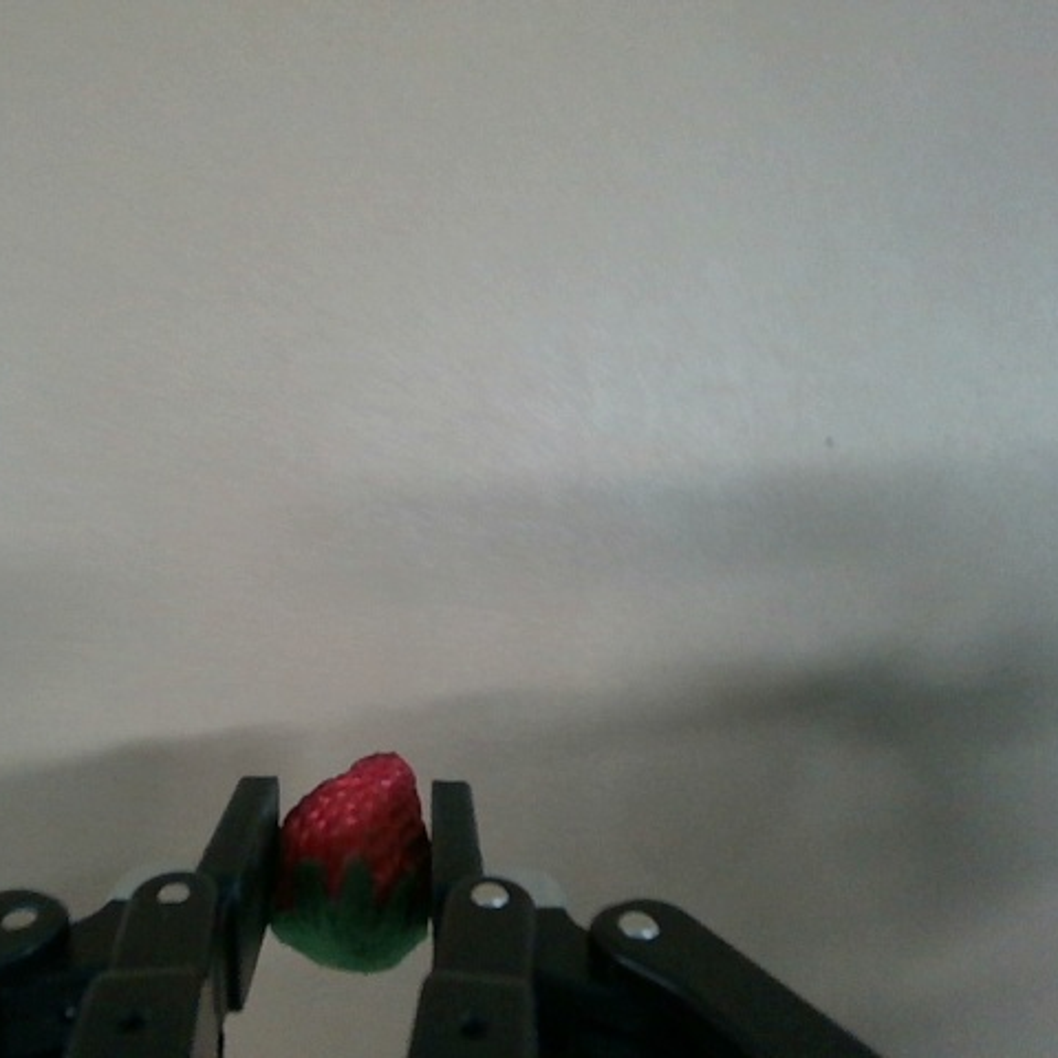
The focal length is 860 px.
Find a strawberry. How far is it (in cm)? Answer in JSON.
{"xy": [349, 860], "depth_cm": 13.6}
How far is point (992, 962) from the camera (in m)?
0.28
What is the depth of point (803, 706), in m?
0.26
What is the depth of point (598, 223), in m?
0.24
